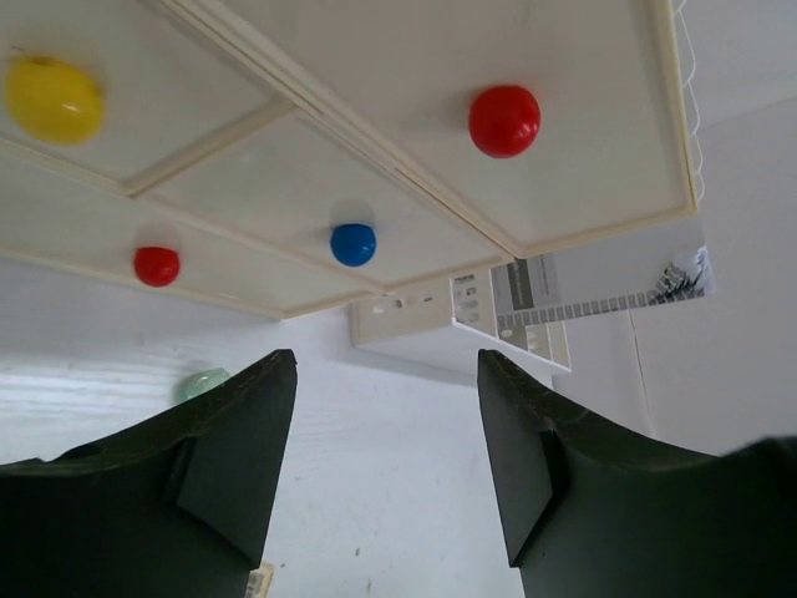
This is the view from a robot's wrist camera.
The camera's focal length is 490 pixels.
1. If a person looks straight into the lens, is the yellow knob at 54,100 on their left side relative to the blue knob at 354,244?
no
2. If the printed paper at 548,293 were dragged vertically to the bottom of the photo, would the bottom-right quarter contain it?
yes
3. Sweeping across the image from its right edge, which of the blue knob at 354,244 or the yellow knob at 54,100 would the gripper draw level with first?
the blue knob
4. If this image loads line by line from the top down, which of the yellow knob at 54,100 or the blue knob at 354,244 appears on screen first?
the yellow knob
